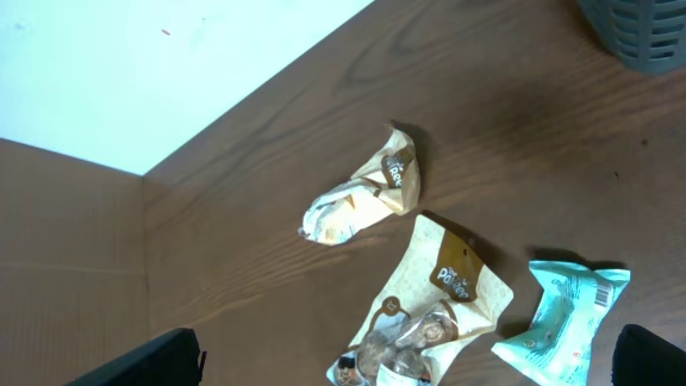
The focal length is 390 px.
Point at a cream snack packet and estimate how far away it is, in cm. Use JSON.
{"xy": [440, 304], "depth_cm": 39.6}
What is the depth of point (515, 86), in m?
0.439
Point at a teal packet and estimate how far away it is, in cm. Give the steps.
Pixel: (548, 352)
Endpoints: (535, 380), (580, 265)
Size in the image = √((580 − 535)² + (380 − 265)²) = 123 px
Actual size ≈ 11.2 cm
Depth = focal length × actual size / size in the image = 390 × 11.2 / 123 = 35.5 cm
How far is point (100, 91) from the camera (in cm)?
59.6
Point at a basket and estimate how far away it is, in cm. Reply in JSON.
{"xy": [659, 33], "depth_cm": 30.0}
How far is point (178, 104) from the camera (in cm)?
65.9
